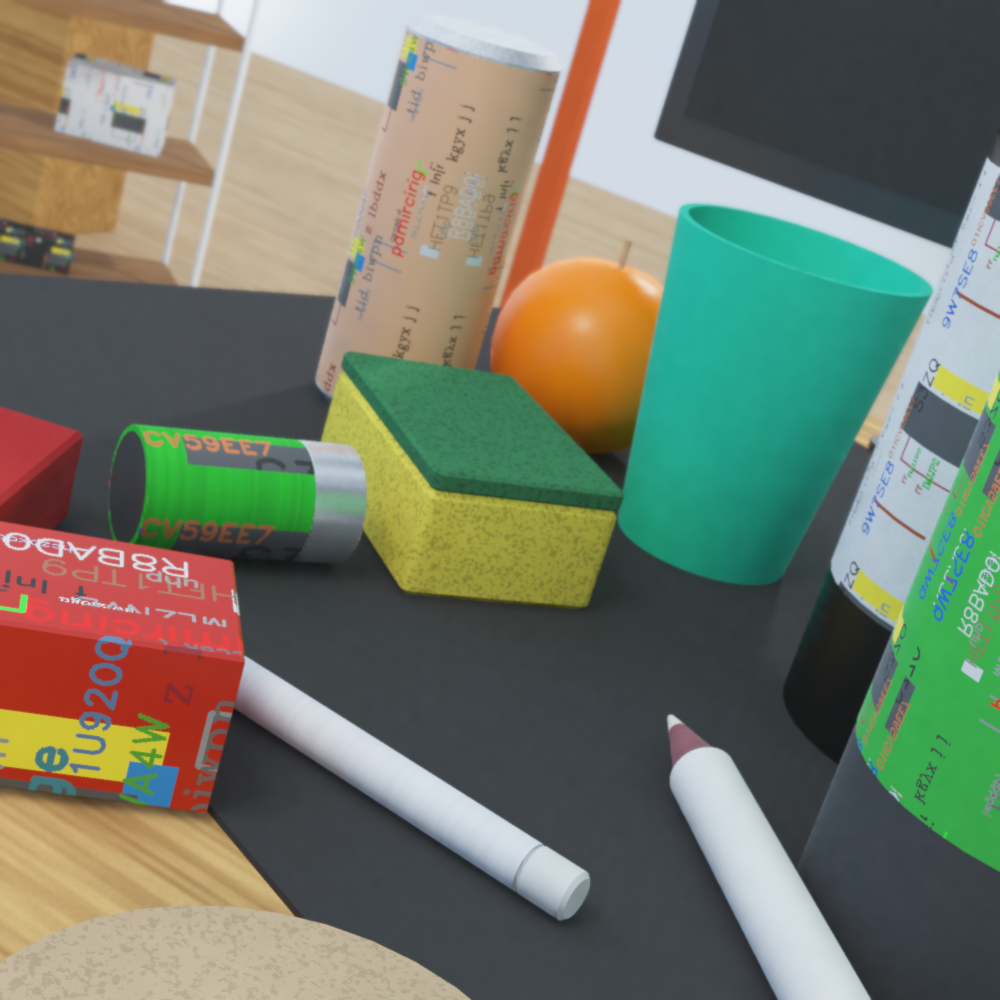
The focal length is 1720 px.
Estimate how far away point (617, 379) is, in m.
0.59
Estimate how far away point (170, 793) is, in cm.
34.5
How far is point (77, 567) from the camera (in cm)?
35.1
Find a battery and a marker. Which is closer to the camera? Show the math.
Battery: pixel (236, 495), depth ~ 44.2 cm
Marker: pixel (413, 793), depth ~ 36.1 cm
Comparison: 36.1 < 44.2
Closer: marker
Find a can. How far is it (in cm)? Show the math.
Position in the image: (441, 195)
Endpoints: (360, 202), (511, 241)
Span in pixels = sqrt((511 - 360)**2 + (241 - 202)**2) = 156 px
Physical span ~ 5.2 cm
Depth = focal length * physical span / span in pixels = 1720 * 5.2 / 156 = 57.3 cm
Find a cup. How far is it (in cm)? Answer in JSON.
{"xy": [757, 387], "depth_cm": 51.7}
